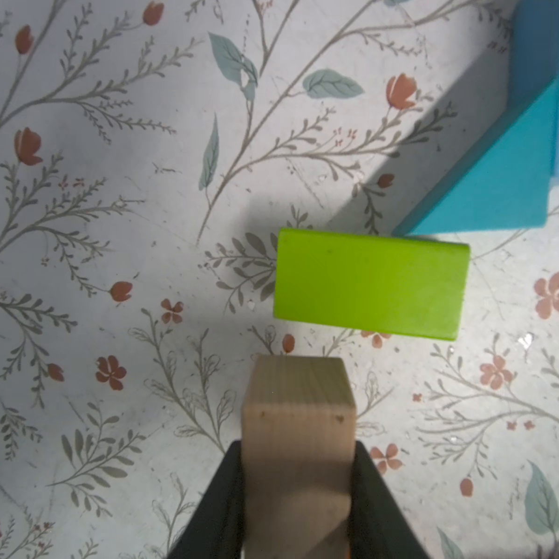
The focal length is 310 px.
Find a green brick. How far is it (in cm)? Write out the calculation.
Position in the image: (377, 284)
Edge pixels: (276, 274), (463, 293)
Span in the image = sqrt((463 - 276)**2 + (293 - 274)**2) = 188 px
Physical span ~ 5.8 cm
Depth = focal length * physical span / span in the image = 310 * 5.8 / 188 = 9.6 cm
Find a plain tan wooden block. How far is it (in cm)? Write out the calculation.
Position in the image: (299, 410)
Edge pixels: (242, 456), (353, 459)
Span in the image = sqrt((353 - 242)**2 + (459 - 456)**2) = 111 px
Physical span ~ 2.8 cm
Depth = focal length * physical span / span in the image = 310 * 2.8 / 111 = 7.8 cm
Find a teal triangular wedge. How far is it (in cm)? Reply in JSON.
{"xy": [492, 193], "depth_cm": 9.1}
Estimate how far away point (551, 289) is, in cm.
11.8
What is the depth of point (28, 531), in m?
0.17
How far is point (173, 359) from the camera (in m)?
0.14
